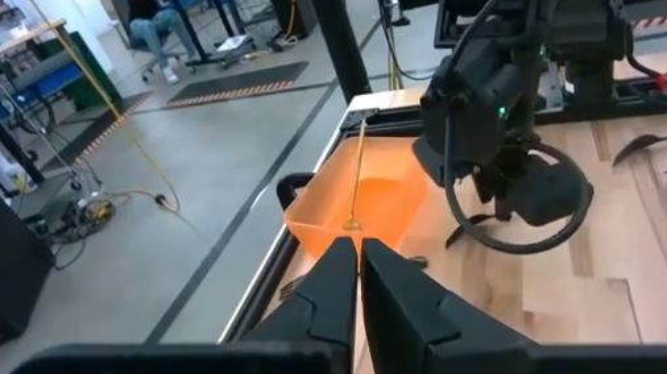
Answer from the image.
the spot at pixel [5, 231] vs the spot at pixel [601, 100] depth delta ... 1.50 m
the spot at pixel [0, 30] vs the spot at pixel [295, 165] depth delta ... 1.53 m
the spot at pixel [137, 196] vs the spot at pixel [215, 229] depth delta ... 0.54 m
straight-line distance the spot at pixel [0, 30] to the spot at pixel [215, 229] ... 3.62 m
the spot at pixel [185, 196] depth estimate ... 2.54 m
